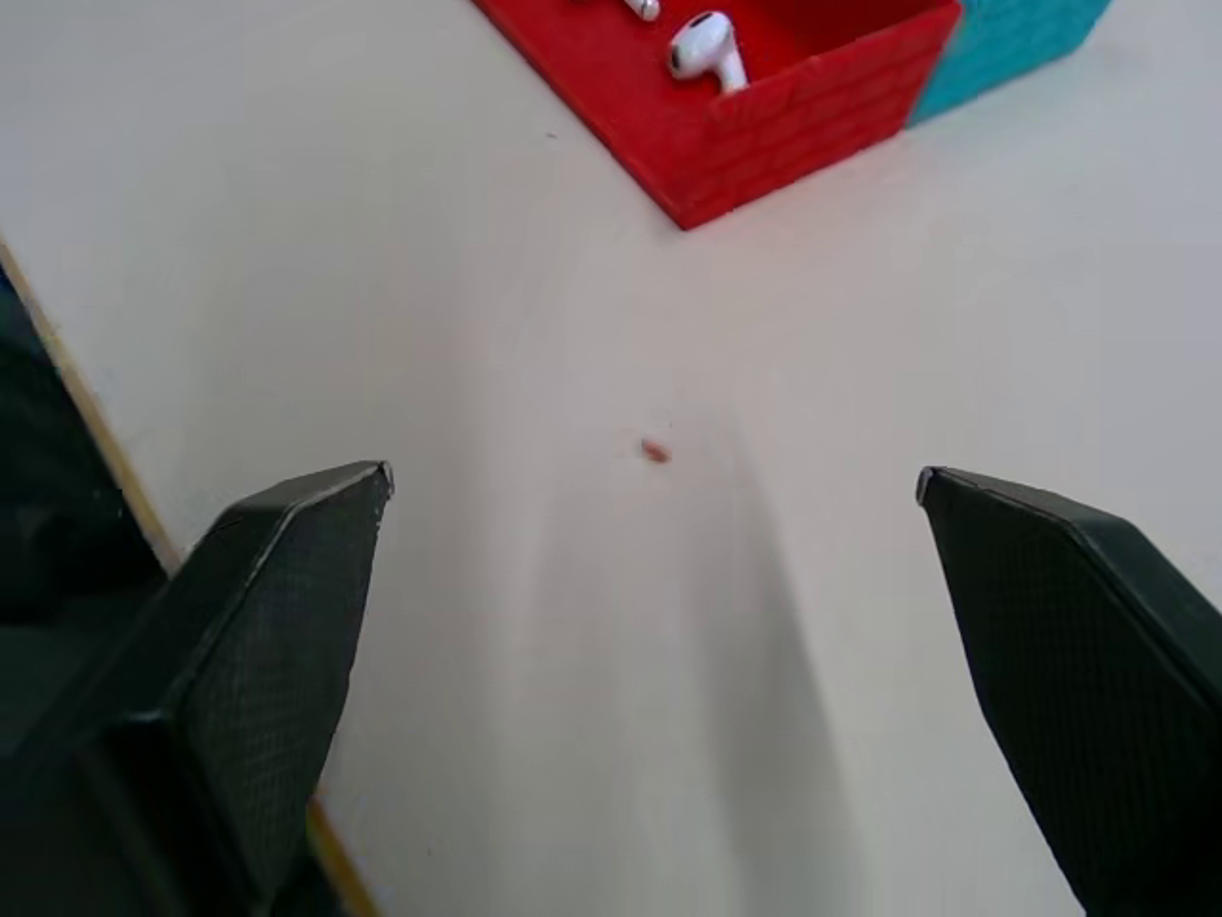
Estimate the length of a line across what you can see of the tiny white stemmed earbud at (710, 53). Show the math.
True size ≈ 1.8 cm
Opposite edges: (669, 66), (735, 47)
Apparent size = √((735 - 669)² + (66 - 47)²) = 69 px
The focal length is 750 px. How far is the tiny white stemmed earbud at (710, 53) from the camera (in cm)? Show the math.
Distance = focal length · true size / apparent size = 750 · 1.8 / 69 = 19.6 cm
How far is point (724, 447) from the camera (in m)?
0.155
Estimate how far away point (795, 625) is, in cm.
13.7
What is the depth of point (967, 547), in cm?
9.1
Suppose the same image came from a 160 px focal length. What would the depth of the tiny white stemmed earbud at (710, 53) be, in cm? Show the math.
Distance = focal length · true size / apparent size = 160 · 1.8 / 69 = 4.2 cm
